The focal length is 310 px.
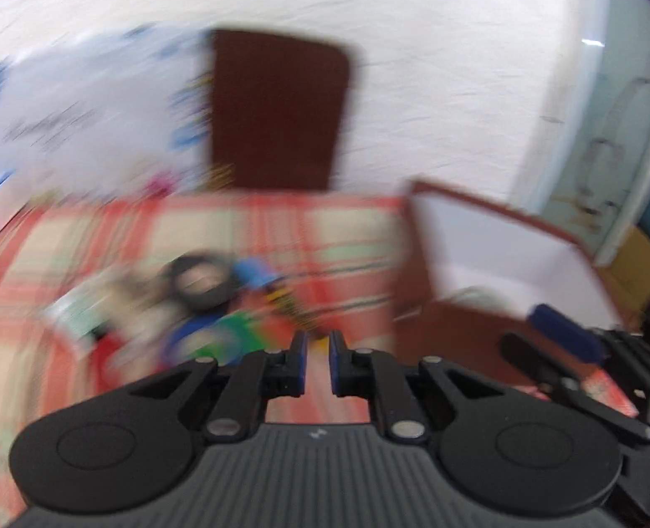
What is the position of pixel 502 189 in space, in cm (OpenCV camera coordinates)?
(42.1, -17.5, 63.8)

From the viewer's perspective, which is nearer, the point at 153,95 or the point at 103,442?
the point at 103,442

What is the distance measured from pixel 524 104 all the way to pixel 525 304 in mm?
439

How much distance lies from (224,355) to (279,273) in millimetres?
132

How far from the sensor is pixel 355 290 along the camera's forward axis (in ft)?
1.06

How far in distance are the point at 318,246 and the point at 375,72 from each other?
286 mm

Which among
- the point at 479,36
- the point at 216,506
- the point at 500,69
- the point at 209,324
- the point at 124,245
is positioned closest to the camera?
the point at 216,506

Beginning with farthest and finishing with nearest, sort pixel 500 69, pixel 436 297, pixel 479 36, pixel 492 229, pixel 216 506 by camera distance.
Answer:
pixel 500 69, pixel 479 36, pixel 492 229, pixel 436 297, pixel 216 506

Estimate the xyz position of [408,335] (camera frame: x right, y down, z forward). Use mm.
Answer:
(64, 54, 227)

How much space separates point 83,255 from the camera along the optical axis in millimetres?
273

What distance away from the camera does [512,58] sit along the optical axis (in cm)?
42.4

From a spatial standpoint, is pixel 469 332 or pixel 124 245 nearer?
pixel 469 332

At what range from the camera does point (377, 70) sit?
0.41 meters

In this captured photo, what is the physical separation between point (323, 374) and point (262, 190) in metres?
0.31

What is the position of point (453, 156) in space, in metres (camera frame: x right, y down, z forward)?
(0.251, -0.207, 0.545)

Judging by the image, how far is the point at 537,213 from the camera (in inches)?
27.46

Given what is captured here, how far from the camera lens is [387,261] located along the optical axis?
1.128ft

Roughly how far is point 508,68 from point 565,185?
417 millimetres

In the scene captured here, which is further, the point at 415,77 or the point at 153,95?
the point at 415,77

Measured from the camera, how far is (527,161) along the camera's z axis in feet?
1.97

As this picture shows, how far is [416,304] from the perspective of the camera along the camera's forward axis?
22.4 centimetres

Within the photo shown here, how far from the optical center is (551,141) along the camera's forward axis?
0.55 m

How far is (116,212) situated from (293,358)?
36.8 cm
